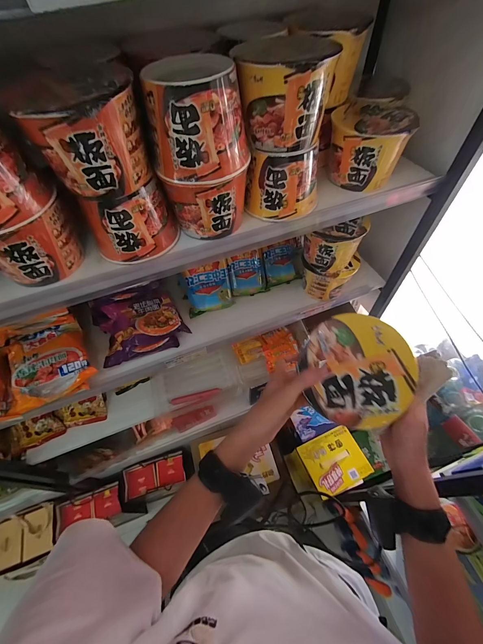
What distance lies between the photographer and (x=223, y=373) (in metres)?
0.98

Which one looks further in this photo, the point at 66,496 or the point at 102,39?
the point at 66,496

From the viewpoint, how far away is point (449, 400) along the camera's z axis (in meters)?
1.07

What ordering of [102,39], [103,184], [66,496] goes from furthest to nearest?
[66,496] → [102,39] → [103,184]

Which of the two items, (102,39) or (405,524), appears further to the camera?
(102,39)

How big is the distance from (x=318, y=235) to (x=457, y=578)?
57.9 cm

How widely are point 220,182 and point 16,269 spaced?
0.32 meters

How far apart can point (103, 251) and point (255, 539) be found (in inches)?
21.53

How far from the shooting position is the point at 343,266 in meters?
0.69

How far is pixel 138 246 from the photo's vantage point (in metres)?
0.44

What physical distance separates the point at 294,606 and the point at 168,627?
0.486 feet

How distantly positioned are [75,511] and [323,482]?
3.471 ft

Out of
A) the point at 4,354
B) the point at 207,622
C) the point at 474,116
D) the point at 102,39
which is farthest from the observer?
the point at 4,354

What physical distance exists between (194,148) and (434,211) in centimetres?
55.5

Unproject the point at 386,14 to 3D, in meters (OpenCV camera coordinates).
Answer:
(0.306, -0.651, 0.584)

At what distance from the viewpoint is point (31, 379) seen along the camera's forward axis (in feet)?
1.93

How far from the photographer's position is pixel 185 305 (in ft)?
2.61

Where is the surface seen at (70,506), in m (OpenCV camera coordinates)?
(-0.738, 0.796, 1.191)

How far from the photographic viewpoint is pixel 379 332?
1.192ft

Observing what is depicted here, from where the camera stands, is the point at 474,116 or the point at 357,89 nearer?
the point at 474,116

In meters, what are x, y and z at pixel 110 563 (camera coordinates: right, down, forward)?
(-0.123, 0.228, 0.260)

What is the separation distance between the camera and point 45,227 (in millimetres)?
377

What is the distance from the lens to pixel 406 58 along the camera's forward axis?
58.7 centimetres
